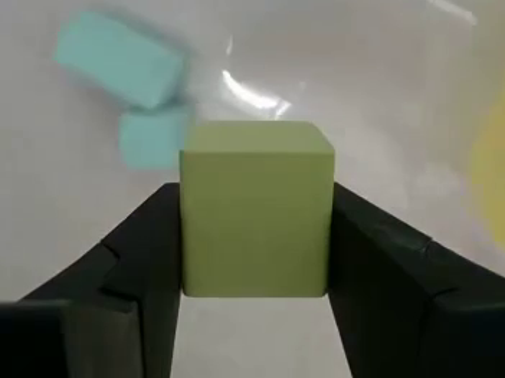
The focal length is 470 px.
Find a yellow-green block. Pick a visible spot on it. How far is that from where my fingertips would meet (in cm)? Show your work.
Where the fingertips would meet: at (260, 211), depth ≈ 10.9 cm
Yellow-green block: at (258, 207), depth ≈ 8.9 cm
Ahead = object depth − fingertip depth = 8.9 − 10.9 = -2.0 cm
Right of the fingertips ≈ -0.2 cm
Down from the fingertips ≈ -0.4 cm
Total distance = √(ahead² + right² + down²) = √((-2.0)² + (-0.2)² + (-0.4)²) = 2.0 cm
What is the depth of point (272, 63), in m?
0.255
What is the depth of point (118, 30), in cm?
24.7
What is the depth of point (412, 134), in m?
0.247
